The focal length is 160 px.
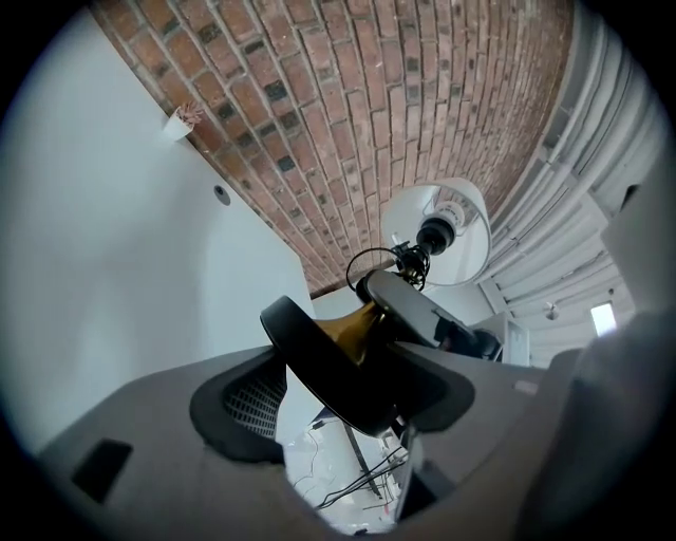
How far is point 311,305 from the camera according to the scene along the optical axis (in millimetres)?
653

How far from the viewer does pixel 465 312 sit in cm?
194.2

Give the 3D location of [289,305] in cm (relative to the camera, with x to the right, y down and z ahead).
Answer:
(-2.6, 2.0, 8.2)

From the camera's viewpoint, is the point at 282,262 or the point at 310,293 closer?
the point at 282,262

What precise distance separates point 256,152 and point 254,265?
29.5cm

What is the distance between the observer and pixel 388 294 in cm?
11.7

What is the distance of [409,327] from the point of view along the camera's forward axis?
10.4cm

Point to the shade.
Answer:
(461, 244)

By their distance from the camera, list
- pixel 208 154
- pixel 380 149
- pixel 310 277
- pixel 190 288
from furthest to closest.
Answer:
pixel 310 277 → pixel 380 149 → pixel 208 154 → pixel 190 288

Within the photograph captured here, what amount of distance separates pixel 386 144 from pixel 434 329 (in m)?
0.55

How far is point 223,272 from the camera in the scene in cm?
26.9

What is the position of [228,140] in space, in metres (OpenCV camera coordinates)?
(-0.262, -0.307, 0.273)

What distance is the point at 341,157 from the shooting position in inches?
16.81

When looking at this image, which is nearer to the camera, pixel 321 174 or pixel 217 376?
pixel 217 376

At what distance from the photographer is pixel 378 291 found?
0.12 meters

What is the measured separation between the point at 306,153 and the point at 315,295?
1063 mm

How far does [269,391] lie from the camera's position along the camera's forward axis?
66 mm

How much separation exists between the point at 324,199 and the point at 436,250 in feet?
1.48

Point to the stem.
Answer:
[354, 328]
